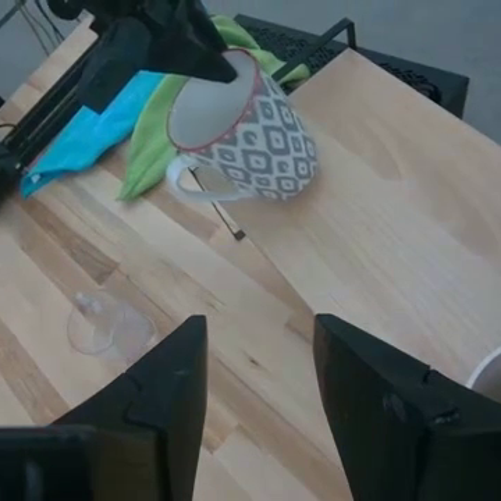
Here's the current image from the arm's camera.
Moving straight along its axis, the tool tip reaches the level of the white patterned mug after twenty-three centimetres.
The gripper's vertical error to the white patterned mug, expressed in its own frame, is two centimetres up.
